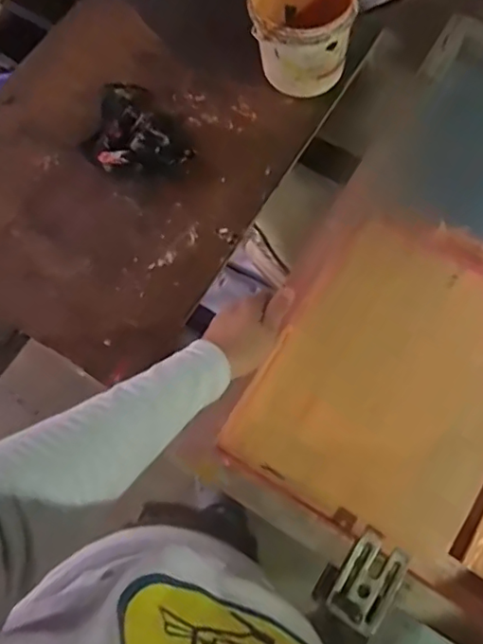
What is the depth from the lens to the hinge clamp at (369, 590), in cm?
52.0
